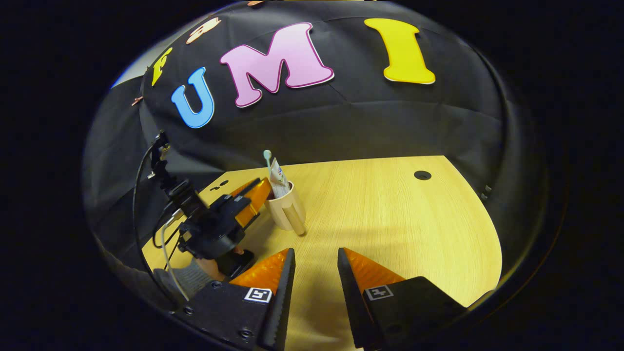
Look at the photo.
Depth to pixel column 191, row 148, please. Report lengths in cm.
67.2cm
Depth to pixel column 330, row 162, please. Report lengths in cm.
57.9cm
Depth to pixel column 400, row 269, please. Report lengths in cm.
17.6cm
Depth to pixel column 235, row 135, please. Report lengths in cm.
58.5cm
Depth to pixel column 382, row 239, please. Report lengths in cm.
24.1cm
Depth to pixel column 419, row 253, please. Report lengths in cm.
18.6cm
